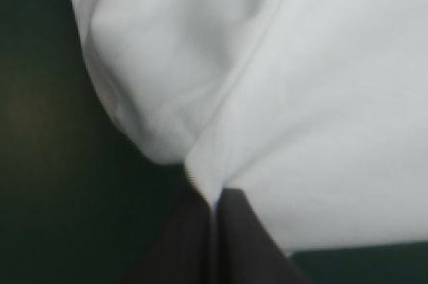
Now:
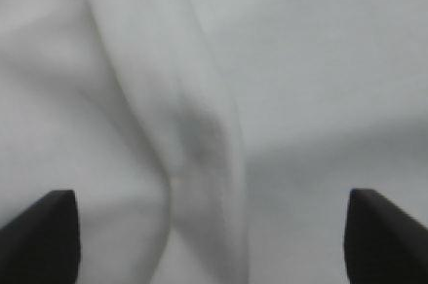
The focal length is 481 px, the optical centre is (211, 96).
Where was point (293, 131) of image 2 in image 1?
out of view
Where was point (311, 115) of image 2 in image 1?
out of view
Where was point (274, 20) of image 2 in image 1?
out of view
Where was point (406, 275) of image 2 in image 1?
on the gripper
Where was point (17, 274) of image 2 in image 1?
on the gripper
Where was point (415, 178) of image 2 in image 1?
out of view
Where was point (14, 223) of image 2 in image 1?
on the gripper
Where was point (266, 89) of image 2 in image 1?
out of view
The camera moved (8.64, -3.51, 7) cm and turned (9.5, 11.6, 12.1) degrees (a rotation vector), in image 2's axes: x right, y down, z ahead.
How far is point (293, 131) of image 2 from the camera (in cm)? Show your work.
In image 1: out of view, so can't triangulate
Depth: about 18.3 cm
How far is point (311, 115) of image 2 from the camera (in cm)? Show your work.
In image 1: out of view, so can't triangulate
Depth: about 18.4 cm
